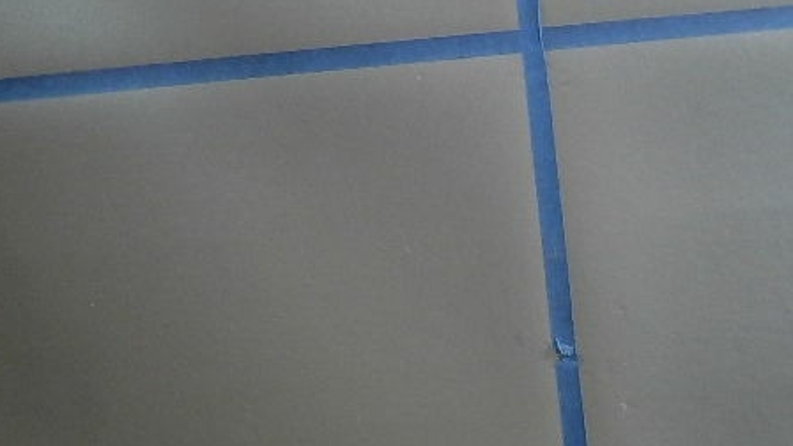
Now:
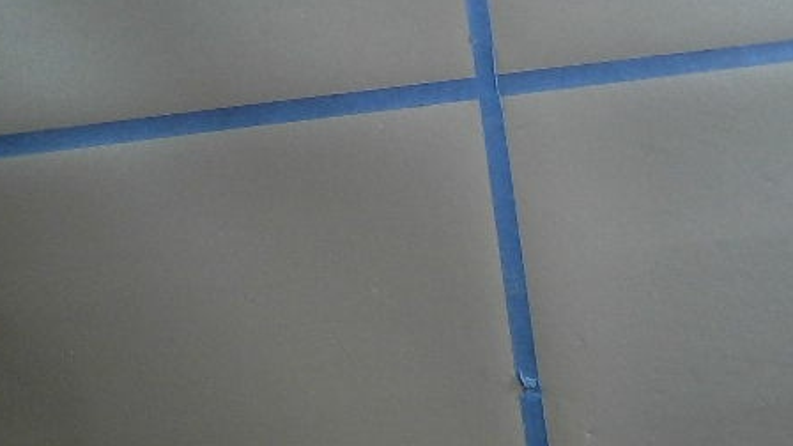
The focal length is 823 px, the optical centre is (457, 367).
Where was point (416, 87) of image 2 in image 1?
[457, 39]
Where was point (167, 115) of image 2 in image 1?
[196, 61]
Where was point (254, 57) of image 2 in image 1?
[288, 2]
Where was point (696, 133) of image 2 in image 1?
[747, 95]
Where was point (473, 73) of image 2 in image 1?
[517, 25]
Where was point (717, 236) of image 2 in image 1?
[766, 203]
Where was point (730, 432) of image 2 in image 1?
[771, 408]
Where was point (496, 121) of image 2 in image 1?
[539, 76]
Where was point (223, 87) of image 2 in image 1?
[256, 33]
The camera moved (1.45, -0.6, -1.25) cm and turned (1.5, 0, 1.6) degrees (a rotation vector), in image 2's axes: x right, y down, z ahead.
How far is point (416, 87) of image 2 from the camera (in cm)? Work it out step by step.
Match in image 1: (457, 39)
Lens distortion: small
Without the rotation = (457, 39) rotated by (-1.5, 0, -1.6) degrees = (448, 64)
Shift in x = 448 - 416 = 32 px
Pixels from centre = 448 - 457 = -9 px
Depth = (focal length * move right - pixels from centre * move ahead) / shift = (823 * 1.45 - (-9) * (-1.25)) / 32 = (1193.35 - 11.25) / 32 = 1182.1 / 32 = 36.9 cm
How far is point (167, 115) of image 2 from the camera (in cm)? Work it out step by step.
Match in image 1: (196, 61)
Lens distortion: small
Without the rotation = (196, 61) rotated by (-1.5, 0, -1.6) degrees = (190, 93)
Shift in x = 190 - 167 = 23 px
Pixels from centre = 190 - 457 = -267 px
Depth = (focal length * move right - pixels from centre * move ahead) / shift = (823 * 1.45 - (-267) * (-1.25)) / 23 = (1193.35 - 333.75) / 23 = 859.6 / 23 = 37.4 cm
